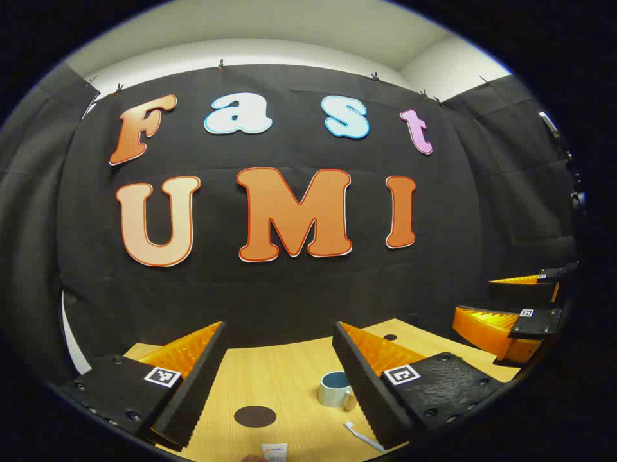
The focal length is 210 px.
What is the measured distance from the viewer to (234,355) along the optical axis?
0.568 m

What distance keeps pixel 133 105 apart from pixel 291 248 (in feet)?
3.396

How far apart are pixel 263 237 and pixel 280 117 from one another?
0.514 metres

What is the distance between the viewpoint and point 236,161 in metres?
0.618

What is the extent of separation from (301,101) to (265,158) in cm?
35.5

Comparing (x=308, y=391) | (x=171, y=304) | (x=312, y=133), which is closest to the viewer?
(x=308, y=391)

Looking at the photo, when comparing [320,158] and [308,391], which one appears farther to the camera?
[320,158]

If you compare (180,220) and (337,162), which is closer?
(180,220)

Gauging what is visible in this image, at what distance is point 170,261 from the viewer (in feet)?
1.796

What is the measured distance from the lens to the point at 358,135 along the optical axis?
0.734 metres

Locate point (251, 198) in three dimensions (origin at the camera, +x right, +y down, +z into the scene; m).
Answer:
(-0.178, -0.118, 0.625)

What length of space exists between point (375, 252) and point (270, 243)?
0.380 meters

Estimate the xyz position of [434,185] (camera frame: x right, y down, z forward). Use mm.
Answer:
(601, -242, 816)

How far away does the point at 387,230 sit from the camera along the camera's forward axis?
742 millimetres

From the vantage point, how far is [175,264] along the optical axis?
560mm

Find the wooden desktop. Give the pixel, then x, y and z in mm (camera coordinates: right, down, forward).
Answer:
[279,384], at (-60, 506, 435)

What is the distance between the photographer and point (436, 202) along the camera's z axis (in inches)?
31.88

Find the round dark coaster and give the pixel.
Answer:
(254, 417)

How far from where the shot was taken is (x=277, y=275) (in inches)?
25.13
